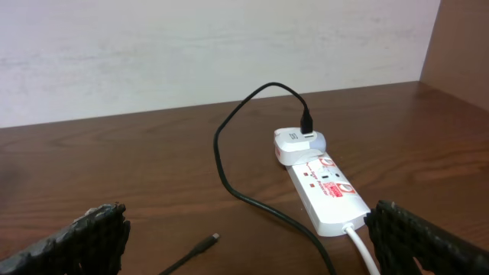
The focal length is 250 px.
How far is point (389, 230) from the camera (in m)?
0.08
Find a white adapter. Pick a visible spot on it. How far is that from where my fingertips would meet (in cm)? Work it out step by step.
Where the fingertips would meet: pixel (241, 227), depth ≈ 9.5 cm
White adapter: pixel (299, 147), depth ≈ 34.0 cm
Ahead = object depth − fingertip depth = 34.0 − 9.5 = 24.5 cm
Right of the fingertips ≈ 7.9 cm
Down from the fingertips ≈ -1.9 cm
Straight-line distance = √(ahead² + right² + down²) = √(24.5² + 7.9² + (-1.9)²) = 25.8 cm
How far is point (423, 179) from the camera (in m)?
0.34
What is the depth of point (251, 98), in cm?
62.5
